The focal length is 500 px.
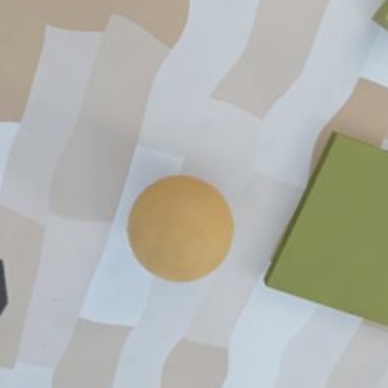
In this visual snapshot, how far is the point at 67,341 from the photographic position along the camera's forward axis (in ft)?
1.038

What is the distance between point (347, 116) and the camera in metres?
0.279

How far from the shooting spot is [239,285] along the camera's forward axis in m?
0.309

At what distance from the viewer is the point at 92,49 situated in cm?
26.0

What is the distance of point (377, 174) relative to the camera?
0.921ft

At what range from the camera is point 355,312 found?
30.8cm

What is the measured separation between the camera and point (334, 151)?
275 millimetres

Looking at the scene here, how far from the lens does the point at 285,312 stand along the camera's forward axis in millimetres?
317

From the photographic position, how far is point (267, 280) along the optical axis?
300 mm
